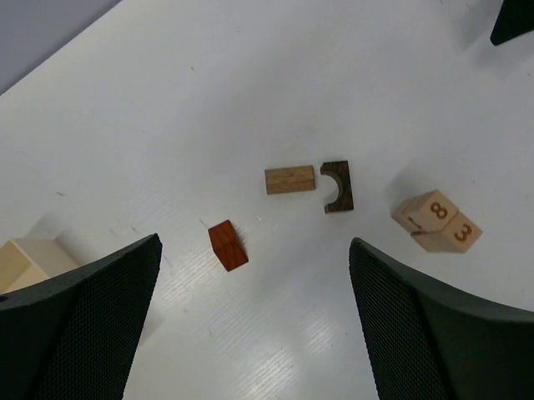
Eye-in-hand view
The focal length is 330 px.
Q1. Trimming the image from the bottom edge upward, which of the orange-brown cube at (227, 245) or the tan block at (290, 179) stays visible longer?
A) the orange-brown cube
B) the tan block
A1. B

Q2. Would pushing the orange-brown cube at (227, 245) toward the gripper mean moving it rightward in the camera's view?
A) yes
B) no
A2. A

